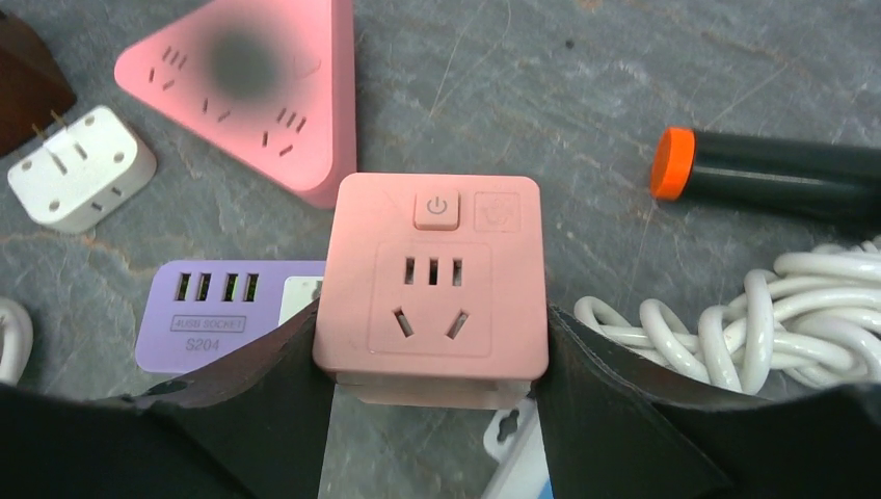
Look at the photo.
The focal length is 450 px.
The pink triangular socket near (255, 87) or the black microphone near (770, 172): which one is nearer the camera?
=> the black microphone
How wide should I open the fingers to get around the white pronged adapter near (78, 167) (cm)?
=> ~6.6 cm
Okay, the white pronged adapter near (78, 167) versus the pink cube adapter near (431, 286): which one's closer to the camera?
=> the pink cube adapter
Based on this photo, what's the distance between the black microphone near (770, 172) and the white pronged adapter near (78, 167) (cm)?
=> ~33.8 cm
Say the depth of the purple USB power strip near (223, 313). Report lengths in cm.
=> ~18.4 cm
